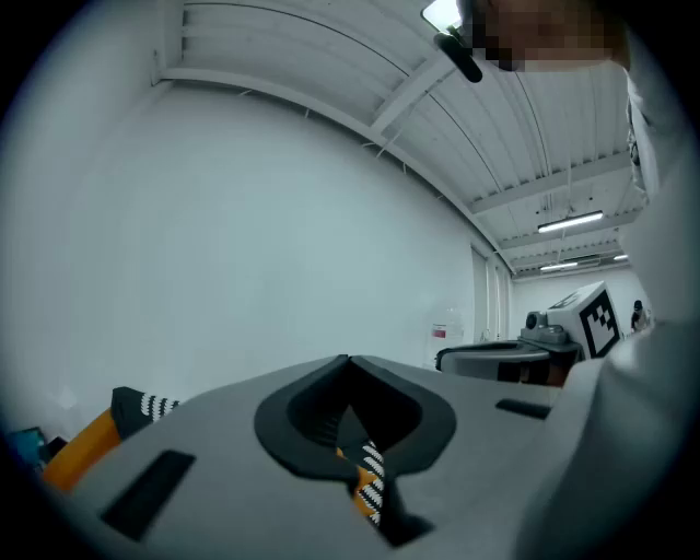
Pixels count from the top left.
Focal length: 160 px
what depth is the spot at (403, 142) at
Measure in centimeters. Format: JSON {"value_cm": 143.5}
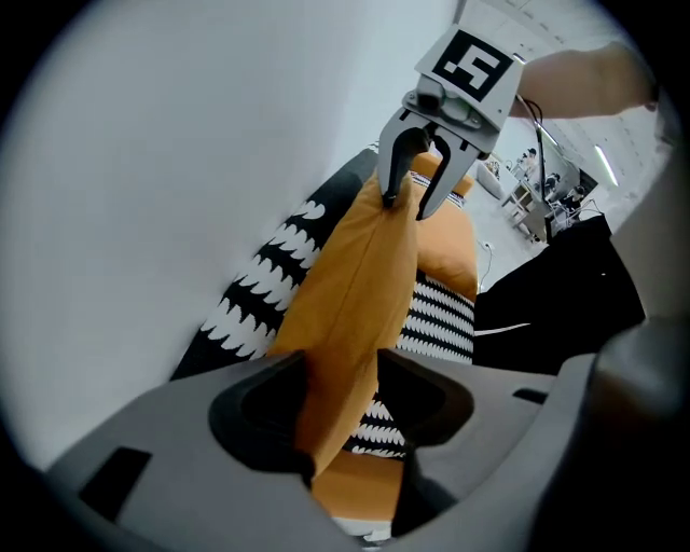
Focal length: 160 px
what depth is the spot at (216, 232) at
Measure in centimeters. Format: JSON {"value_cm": 12.6}
